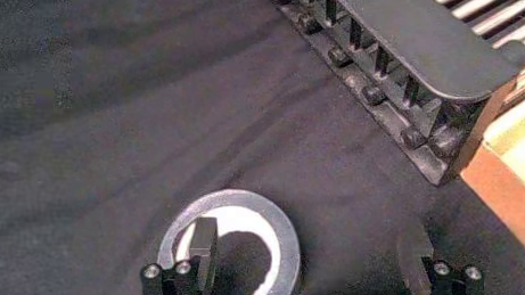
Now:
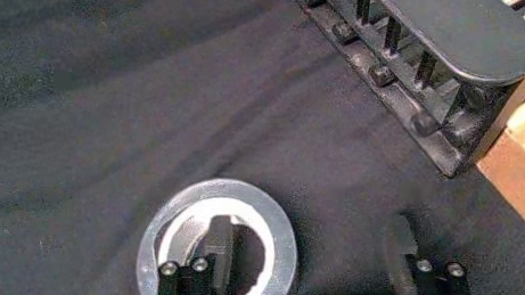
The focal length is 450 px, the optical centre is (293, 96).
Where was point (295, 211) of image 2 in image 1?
[297, 217]
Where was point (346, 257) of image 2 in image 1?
[345, 259]
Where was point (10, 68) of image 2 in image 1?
[32, 93]
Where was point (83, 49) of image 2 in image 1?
[99, 74]
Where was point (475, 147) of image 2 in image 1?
[456, 157]
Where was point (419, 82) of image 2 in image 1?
[407, 101]
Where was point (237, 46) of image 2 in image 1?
[241, 69]
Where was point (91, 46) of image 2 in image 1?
[107, 71]
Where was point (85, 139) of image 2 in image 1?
[104, 157]
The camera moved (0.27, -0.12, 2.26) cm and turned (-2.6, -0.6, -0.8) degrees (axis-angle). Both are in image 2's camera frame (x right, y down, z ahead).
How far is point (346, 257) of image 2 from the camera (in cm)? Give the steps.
In image 1: (345, 259)
Lens distortion: small
Corrected for the turn = (345, 259) rotated by (2.6, 0.6, 0.8) degrees = (347, 237)
Disparity in y = 237 - 257 = -20 px
Pixels from centre = 237 - 96 = 141 px
Depth = (focal length × move down - pixels from centre × move ahead) / disparity = (450 × (-0.12) - 141 × 2.26) / (-20) = (-54 - 318.66) / (-20) = -372.66 / (-20) = 18.6 cm
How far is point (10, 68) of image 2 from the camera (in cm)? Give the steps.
In image 1: (32, 93)
Lens distortion: small
Corrected for the turn = (32, 93) rotated by (2.6, 0.6, 0.8) degrees = (38, 69)
Disparity in x = 38 - 10 = 28 px
Pixels from centre = 38 - 293 = -255 px
Depth = (focal length × move right - pixels from centre × move ahead) / disparity = (450 × 0.27 - (-255) × 2.26) / 28 = (121.5 - (-576.3)) / 28 = 697.8 / 28 = 24.9 cm
